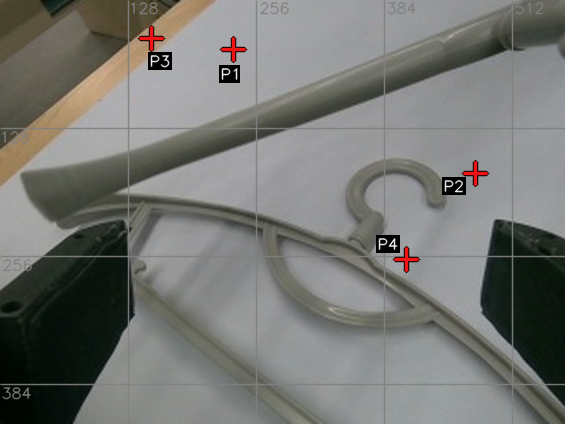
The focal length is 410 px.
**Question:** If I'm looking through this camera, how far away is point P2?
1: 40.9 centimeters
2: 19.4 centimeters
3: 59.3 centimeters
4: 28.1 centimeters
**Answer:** 4

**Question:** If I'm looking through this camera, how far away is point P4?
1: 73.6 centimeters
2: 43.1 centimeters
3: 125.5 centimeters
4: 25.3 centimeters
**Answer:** 4

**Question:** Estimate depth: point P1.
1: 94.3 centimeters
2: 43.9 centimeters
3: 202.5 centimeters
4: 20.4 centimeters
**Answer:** 2

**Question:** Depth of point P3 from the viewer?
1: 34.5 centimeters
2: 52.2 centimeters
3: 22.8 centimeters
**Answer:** 2

